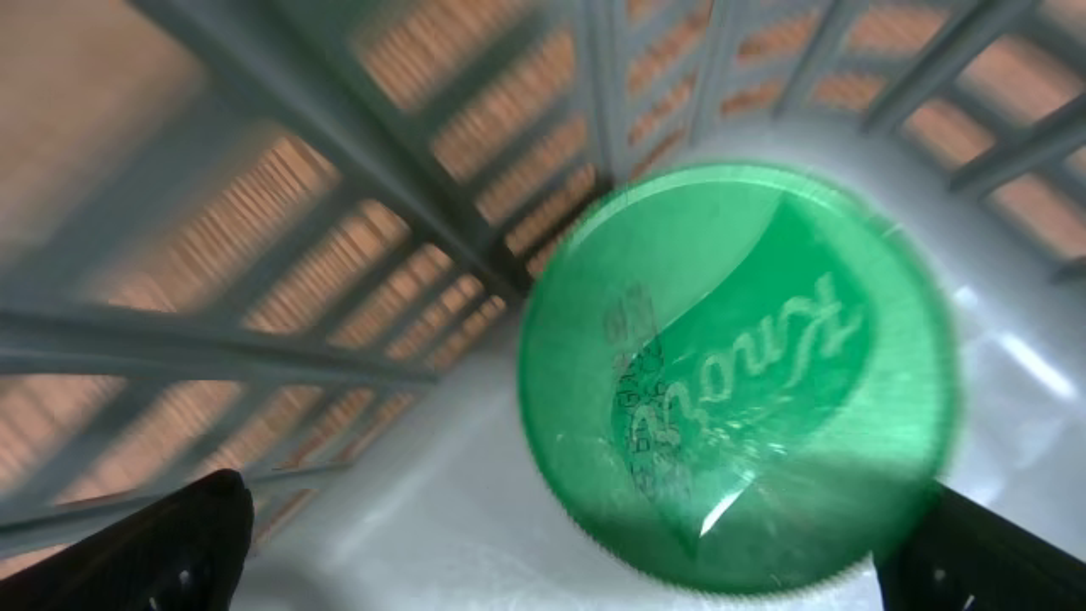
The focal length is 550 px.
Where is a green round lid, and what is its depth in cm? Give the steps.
Location: (740, 399)
Edge pixels: (520, 379), (957, 379)
Span in pixels = 957 - 520 = 437 px
True span ~ 6.3 cm
Depth = focal length * true span / span in pixels = 550 * 6.3 / 437 = 7.9 cm
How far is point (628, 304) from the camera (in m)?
0.086
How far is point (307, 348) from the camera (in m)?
0.096
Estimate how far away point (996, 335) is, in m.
0.158
